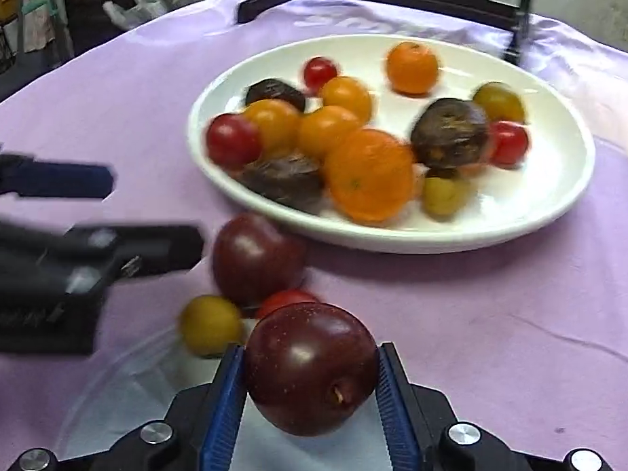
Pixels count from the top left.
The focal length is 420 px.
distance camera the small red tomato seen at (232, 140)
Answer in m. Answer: ~0.207 m
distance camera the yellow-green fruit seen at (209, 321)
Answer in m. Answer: ~0.163 m
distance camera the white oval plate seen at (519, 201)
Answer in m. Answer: ~0.215 m
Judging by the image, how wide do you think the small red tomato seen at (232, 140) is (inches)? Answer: ~1.2 in
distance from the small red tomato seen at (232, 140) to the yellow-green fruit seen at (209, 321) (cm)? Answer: ~9.5 cm
